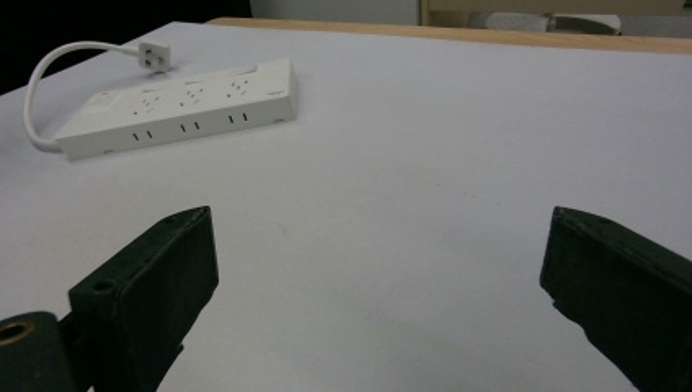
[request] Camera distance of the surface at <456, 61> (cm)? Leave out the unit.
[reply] 36
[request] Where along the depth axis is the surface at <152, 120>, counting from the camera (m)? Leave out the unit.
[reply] 0.31
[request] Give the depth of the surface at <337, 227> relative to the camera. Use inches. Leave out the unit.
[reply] 8
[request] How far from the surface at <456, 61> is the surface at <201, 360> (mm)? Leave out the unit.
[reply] 339
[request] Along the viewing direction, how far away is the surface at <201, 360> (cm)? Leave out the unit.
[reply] 16
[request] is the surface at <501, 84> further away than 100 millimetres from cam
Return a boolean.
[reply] True
